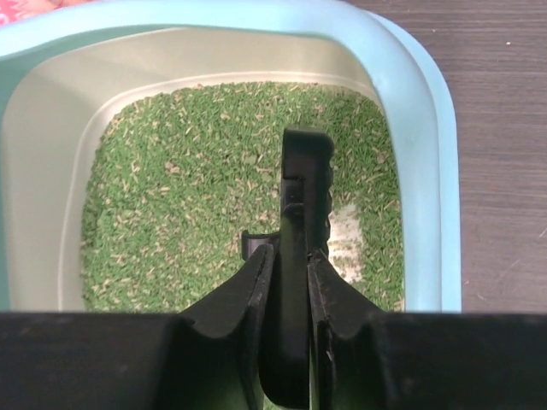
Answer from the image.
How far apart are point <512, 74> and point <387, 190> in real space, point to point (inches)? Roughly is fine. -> About 5in
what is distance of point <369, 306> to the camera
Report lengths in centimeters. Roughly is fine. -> About 8cm
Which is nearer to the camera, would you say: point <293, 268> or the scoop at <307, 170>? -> Point <293, 268>
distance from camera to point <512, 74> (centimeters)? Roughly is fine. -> About 28cm
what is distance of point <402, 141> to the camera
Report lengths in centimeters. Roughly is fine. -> About 15cm
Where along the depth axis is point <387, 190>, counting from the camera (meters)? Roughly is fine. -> About 0.30m
